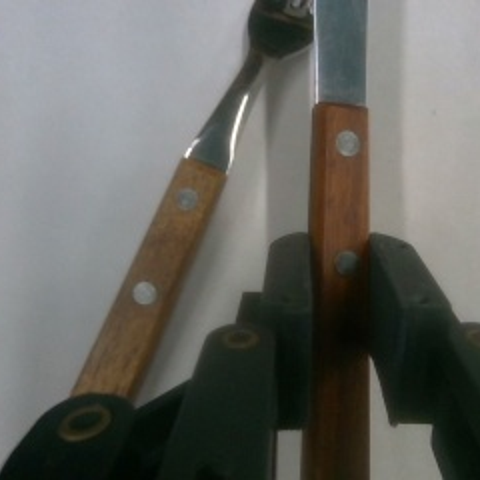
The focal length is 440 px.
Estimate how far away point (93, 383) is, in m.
0.091
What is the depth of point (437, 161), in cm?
13.9
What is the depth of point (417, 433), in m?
0.123
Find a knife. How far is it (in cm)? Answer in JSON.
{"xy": [339, 201], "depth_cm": 9.6}
